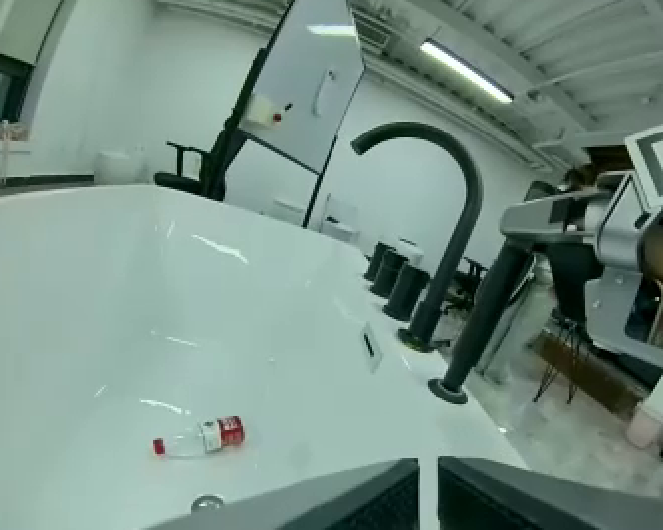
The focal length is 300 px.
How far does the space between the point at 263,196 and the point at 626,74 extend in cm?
422.7

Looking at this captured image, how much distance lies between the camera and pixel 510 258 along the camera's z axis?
0.838ft

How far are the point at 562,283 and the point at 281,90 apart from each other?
1414mm

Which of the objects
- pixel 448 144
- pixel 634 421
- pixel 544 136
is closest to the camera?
pixel 448 144

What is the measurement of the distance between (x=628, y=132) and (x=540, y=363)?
2732 mm

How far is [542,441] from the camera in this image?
1085mm

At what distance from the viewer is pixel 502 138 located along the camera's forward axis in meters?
3.876

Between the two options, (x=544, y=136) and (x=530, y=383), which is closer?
(x=530, y=383)

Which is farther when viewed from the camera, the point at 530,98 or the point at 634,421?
the point at 530,98

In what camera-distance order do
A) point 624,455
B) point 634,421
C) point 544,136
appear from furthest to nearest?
point 544,136 > point 634,421 > point 624,455

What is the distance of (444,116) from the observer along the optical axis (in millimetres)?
4054

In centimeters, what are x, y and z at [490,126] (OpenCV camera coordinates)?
(214.0, -208.6, 380.2)

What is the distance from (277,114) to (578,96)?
134.38 inches

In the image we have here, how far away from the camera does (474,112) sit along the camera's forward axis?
3763 millimetres

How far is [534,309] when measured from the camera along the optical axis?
4.884ft

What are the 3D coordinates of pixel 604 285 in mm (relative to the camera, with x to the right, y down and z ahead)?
(179, 8, 147)

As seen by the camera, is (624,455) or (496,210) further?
(496,210)

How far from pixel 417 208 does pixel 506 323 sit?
3.013 m

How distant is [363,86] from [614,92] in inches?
120.54

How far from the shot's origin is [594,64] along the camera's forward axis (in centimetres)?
191.1

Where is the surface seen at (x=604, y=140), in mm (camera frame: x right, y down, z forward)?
(3037, -1656, 2543)

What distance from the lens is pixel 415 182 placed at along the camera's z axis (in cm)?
427.6

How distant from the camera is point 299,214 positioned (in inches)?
144.51
